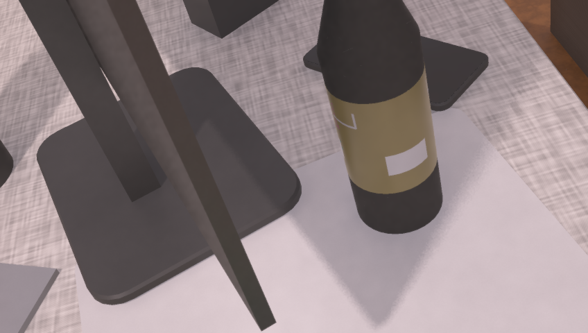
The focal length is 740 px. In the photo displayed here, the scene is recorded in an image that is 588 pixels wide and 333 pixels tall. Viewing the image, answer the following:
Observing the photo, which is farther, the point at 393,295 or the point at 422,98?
the point at 393,295

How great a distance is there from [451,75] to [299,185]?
157 mm

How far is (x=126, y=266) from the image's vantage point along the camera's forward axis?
51.9cm

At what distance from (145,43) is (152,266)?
30.6 cm

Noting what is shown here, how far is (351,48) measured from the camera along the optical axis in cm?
40.0

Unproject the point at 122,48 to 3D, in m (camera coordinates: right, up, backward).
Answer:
(-0.059, 0.041, -0.255)

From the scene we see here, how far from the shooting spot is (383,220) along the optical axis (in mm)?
490

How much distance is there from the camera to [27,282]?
1.766 feet

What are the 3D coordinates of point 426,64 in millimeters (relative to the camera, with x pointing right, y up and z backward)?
(109, 84, -606)

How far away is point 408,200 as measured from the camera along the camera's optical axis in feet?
1.557

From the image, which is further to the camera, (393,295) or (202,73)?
(202,73)

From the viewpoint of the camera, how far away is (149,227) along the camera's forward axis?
542 millimetres

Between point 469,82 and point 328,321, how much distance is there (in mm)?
234

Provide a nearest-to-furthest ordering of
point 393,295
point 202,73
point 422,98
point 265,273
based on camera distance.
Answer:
point 422,98 < point 393,295 < point 265,273 < point 202,73

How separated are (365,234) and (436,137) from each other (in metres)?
0.104

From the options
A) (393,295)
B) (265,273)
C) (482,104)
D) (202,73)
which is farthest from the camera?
(202,73)

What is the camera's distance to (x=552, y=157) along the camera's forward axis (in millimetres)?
514

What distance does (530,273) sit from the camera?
0.450m

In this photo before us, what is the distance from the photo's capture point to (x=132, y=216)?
555 millimetres

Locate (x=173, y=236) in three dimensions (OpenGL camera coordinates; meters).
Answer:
(-0.087, -0.050, -0.529)

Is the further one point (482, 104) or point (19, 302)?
point (482, 104)

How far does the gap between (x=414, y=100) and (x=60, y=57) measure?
228mm

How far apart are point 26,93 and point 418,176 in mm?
445
